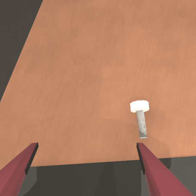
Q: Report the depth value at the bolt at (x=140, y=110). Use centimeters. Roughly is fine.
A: 20 cm
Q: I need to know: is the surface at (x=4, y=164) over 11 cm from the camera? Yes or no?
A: Yes
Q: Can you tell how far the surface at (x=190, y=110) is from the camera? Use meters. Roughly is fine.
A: 0.20 m
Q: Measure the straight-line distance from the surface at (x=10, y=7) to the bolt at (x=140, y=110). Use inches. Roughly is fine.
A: 77 in
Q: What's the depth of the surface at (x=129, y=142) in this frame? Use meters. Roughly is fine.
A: 0.20 m
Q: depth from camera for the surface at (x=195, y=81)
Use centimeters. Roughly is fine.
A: 20 cm
